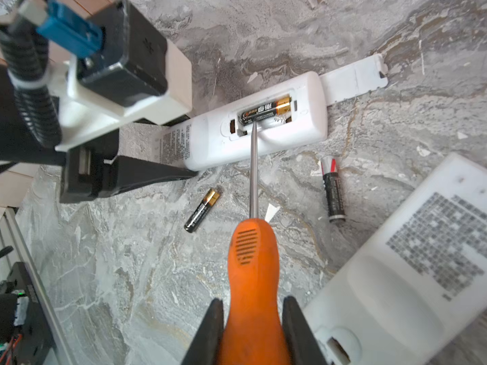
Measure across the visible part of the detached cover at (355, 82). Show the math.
True size ~ 2.5 cm
Opposite edges: (349, 63), (359, 94)
Size in pixels = sqrt((359 - 349)**2 + (94 - 63)**2) = 33 px
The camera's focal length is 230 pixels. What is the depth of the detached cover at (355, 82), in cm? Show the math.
Distance from the camera = focal length * true size / size in pixels = 230 * 2.5 / 33 = 17.4 cm
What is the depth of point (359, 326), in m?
0.112
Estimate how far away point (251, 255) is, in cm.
8.9
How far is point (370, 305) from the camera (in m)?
0.112
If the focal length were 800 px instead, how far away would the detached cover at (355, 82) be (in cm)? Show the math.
Distance from the camera = focal length * true size / size in pixels = 800 * 2.5 / 33 = 60.6 cm
